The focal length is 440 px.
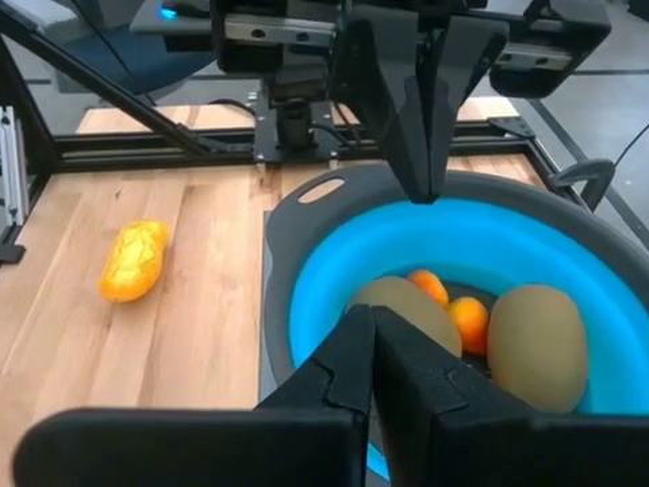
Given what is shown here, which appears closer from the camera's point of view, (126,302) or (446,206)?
(446,206)

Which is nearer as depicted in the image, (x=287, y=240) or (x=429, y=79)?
(x=429, y=79)

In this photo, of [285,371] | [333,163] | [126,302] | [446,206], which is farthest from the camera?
[333,163]

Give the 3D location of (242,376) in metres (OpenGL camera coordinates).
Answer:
(-0.079, -0.129, -0.426)

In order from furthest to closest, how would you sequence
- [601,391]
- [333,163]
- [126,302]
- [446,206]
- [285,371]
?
1. [333,163]
2. [126,302]
3. [446,206]
4. [601,391]
5. [285,371]

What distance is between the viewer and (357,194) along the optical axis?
25.8cm

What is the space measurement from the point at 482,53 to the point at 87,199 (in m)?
0.57

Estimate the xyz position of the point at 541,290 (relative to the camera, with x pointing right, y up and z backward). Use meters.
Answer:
(0.121, -0.026, -0.240)

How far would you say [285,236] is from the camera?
232 mm

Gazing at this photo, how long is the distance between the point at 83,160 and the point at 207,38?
0.40m

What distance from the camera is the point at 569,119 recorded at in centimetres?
240.3

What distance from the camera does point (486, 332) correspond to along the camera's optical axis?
260mm

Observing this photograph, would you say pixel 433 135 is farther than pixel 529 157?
No

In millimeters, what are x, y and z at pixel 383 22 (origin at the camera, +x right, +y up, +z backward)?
(25, 92, -182)

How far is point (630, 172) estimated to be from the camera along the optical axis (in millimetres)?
2073

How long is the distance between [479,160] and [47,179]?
639mm

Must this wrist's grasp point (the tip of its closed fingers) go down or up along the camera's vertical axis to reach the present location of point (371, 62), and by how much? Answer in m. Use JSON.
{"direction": "up", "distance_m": 0.099}

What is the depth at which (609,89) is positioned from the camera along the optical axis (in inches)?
103.94

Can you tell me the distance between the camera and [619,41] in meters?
3.16

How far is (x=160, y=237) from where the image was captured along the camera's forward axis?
1.675 ft

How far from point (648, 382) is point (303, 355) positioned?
0.16 meters

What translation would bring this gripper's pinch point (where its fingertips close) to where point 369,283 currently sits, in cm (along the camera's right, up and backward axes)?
(1.3, -0.4, -14.7)

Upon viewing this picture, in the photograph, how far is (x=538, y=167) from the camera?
25.64 inches

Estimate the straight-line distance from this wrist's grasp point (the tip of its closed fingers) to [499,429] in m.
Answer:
0.07

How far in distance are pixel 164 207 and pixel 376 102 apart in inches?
18.10

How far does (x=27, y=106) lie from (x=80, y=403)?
0.40 meters

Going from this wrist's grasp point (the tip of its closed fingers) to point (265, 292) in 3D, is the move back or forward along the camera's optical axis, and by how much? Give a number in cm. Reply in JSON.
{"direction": "forward", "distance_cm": 10.3}
